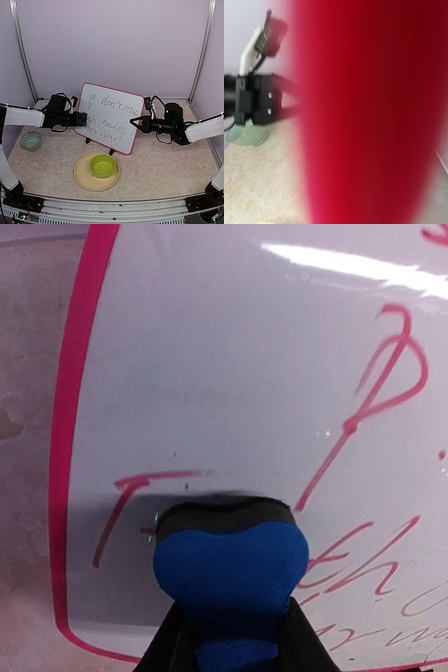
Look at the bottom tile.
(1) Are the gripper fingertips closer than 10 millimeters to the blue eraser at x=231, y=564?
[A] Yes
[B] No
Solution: B
